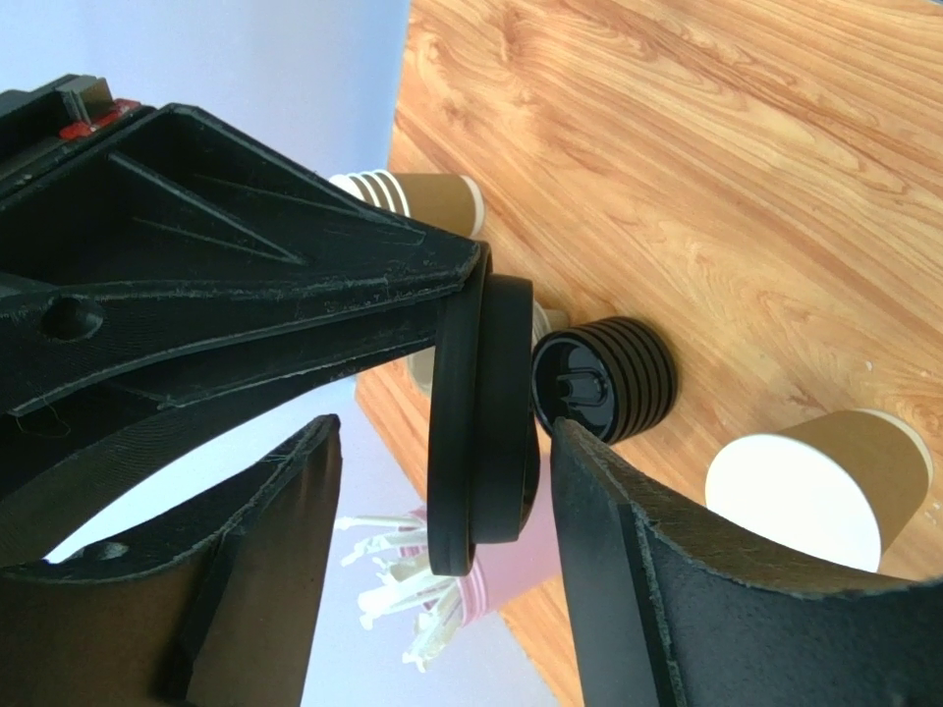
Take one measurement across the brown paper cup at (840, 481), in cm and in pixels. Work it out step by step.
Physical size ≈ 9.5 cm
Edges: (732, 442), (916, 508)
Size in the image = √((916 − 732)² + (508 − 442)²) = 195 px
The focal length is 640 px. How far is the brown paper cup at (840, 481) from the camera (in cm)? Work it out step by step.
Distance = focal length × physical size ÷ size in the image = 640 × 9.5 ÷ 195 = 31.2 cm
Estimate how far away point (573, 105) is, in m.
0.484
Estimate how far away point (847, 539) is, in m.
0.293
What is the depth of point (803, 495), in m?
0.306
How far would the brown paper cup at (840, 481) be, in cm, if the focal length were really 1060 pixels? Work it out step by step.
Distance = focal length × physical size ÷ size in the image = 1060 × 9.5 ÷ 195 = 51.6 cm
